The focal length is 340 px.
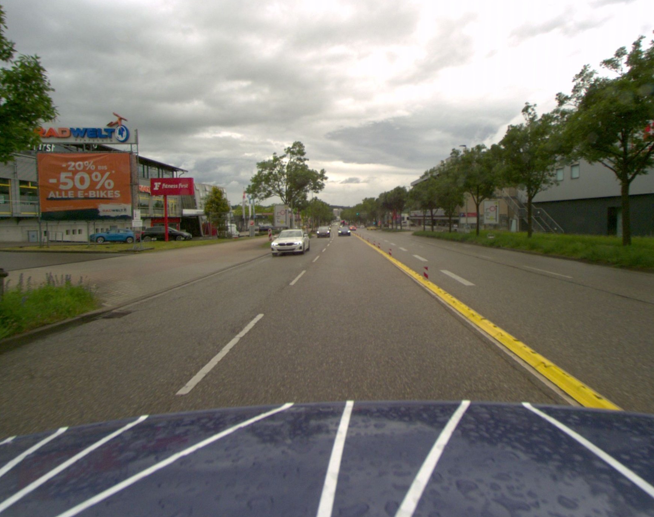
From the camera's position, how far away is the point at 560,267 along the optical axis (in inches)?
508

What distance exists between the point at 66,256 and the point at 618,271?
24692 mm

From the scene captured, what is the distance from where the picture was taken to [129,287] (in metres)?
10.3

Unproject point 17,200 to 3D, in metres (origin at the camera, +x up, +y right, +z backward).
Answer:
(5.06, -25.99, -30.70)

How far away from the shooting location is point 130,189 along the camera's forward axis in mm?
20593

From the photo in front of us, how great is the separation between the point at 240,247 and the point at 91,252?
29.6 ft

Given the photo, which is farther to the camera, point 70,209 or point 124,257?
point 70,209

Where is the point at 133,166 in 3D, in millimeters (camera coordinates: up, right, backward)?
(5398, -11179, -20489)

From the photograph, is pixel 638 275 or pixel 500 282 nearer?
pixel 500 282

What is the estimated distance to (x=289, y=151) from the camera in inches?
1234

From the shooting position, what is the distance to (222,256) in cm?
1951

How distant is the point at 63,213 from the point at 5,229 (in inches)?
576

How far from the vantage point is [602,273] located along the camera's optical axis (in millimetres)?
11604

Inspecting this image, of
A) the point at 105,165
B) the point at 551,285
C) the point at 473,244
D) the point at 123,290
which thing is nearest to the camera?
the point at 551,285

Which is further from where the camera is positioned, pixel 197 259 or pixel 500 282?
pixel 197 259

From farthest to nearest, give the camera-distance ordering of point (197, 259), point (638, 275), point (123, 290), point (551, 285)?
1. point (197, 259)
2. point (638, 275)
3. point (123, 290)
4. point (551, 285)

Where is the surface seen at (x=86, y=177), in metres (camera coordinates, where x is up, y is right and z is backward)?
(4.67, -13.53, -20.18)

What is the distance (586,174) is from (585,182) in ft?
2.63

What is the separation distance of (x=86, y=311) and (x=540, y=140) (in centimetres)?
2170

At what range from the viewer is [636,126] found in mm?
11224

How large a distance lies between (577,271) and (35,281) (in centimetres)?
1767

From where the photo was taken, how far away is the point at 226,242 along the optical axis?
110 feet

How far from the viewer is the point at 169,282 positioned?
11.4 metres
